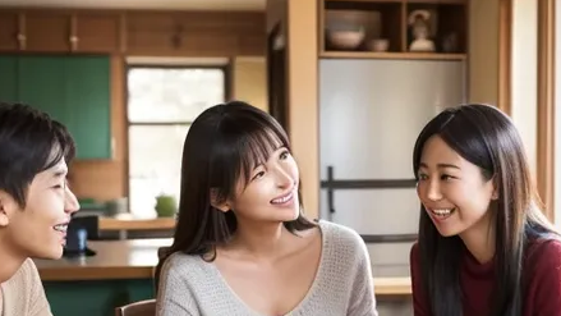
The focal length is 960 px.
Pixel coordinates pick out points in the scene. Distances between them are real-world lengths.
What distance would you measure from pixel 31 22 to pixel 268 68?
2653 millimetres

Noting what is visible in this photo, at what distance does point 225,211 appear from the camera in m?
2.00

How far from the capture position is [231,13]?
8.15 meters

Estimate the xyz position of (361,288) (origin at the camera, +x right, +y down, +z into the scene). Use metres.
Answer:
(0.17, 0.28, 2.02)

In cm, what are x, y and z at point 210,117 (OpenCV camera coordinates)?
(-14, -8, 193)

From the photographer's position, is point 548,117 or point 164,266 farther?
point 548,117

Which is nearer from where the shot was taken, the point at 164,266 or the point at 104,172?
the point at 164,266

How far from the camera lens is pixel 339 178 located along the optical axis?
5.52 m

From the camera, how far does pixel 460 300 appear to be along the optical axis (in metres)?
1.83

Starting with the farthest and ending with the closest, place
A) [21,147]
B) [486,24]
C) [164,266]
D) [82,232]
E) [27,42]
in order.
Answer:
1. [27,42]
2. [486,24]
3. [82,232]
4. [164,266]
5. [21,147]

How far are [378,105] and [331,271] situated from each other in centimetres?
362

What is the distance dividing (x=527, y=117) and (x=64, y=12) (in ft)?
14.4

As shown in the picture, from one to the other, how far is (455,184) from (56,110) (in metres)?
6.66

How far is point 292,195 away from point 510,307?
1.61 ft

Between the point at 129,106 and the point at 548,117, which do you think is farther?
the point at 129,106

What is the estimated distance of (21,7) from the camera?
7.95 meters

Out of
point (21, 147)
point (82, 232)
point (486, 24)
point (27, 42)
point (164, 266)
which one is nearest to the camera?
point (21, 147)

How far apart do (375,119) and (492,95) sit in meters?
0.68

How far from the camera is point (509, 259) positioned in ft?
5.65

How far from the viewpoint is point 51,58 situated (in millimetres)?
8024

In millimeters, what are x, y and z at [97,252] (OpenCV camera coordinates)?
(-790, 409, 4155)

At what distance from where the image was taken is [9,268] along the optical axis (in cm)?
150

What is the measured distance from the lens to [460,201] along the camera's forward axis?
173cm
